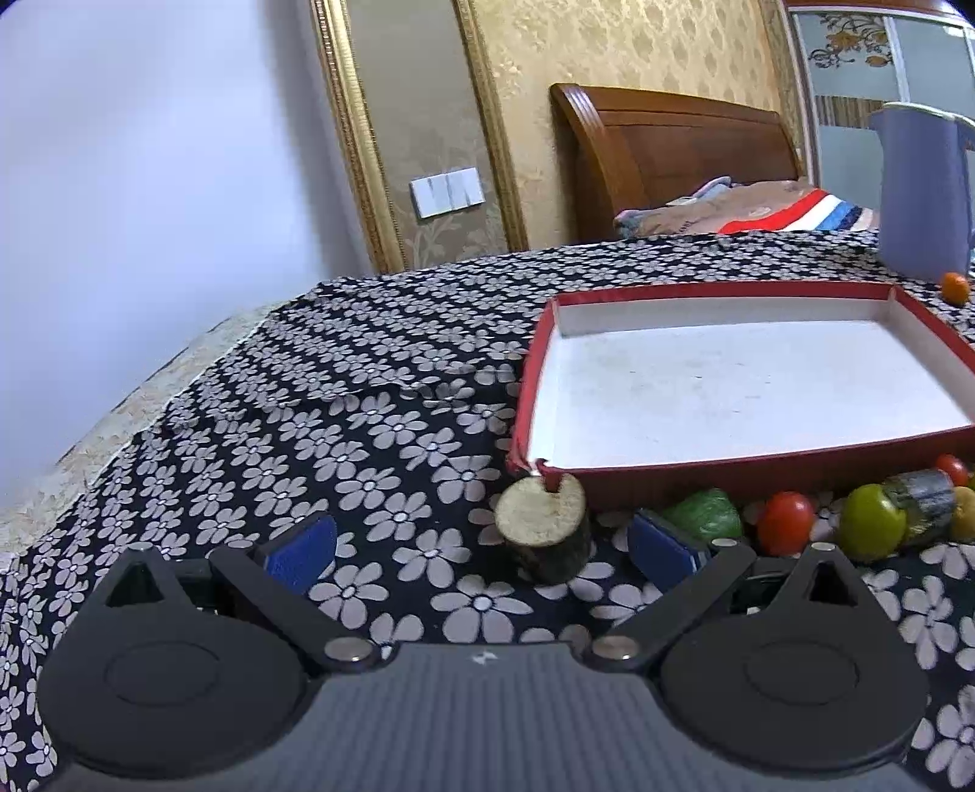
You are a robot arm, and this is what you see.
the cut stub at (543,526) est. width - 32 millimeters
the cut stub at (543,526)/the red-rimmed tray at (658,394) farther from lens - the red-rimmed tray
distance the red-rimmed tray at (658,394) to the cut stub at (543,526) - 145 millimeters
